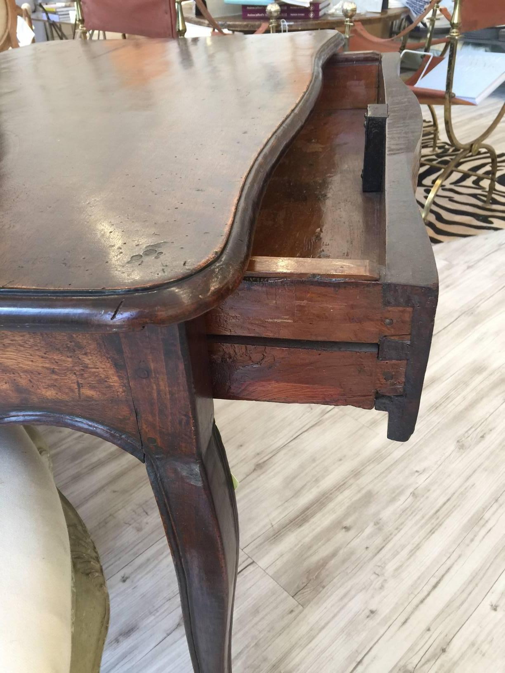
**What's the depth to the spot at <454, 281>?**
2.45 m

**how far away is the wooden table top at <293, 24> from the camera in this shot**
3.41 m

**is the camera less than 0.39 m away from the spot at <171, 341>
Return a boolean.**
False

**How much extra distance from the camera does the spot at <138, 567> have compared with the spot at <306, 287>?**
0.60 m

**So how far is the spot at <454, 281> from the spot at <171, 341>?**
1.70 m

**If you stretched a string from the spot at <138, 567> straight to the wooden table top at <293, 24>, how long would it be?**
2.52 m

